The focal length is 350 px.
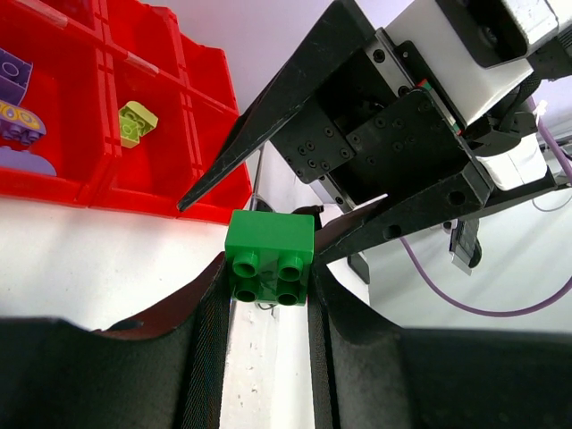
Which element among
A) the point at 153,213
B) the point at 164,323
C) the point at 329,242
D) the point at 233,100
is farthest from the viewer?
the point at 233,100

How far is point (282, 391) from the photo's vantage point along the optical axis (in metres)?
0.602

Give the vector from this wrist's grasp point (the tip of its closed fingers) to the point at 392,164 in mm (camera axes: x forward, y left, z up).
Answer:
(24, -60, 44)

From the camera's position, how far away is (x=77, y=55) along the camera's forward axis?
379mm

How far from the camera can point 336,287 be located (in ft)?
0.343

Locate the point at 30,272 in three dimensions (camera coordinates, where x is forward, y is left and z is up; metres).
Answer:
(0.330, 0.242, -0.053)

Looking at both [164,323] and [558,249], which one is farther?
[558,249]

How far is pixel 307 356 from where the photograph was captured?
2.311 feet

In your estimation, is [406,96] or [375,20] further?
[375,20]

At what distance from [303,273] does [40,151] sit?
0.372m

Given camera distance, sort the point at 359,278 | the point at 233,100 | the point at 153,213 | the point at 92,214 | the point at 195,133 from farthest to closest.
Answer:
the point at 359,278, the point at 233,100, the point at 195,133, the point at 153,213, the point at 92,214

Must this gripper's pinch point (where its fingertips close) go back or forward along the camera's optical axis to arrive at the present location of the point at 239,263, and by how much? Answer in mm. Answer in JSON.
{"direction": "back", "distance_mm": 31}

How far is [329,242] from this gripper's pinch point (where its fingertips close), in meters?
0.040

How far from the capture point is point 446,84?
0.152 m

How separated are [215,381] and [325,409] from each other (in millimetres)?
34

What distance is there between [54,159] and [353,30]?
367 millimetres

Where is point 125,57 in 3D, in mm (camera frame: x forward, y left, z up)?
(406, 187, 186)

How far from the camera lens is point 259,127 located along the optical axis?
0.164m

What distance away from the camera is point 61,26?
0.347 metres

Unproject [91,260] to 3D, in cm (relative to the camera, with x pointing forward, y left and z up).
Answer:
(38.3, 21.3, -4.8)

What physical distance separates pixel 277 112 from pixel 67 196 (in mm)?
290

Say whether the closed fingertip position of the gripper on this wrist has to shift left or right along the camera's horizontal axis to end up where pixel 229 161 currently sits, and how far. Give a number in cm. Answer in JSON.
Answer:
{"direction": "left", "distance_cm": 2.2}

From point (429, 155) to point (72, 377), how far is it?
160 mm

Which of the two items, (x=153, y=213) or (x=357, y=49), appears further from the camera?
(x=153, y=213)

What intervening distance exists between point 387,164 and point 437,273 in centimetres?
138.7

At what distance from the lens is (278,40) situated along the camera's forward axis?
2.074 ft

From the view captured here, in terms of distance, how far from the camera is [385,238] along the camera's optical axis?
17.0 centimetres
